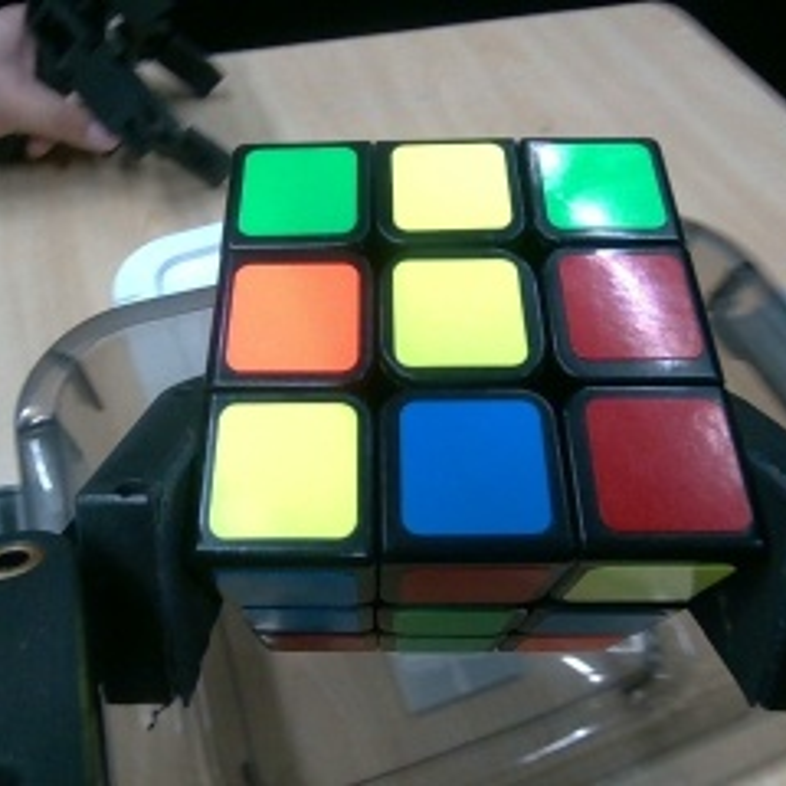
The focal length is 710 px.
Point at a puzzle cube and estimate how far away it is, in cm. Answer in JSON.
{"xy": [463, 352], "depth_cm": 7.9}
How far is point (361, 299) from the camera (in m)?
0.082
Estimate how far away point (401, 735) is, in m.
0.268
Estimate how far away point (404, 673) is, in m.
0.281
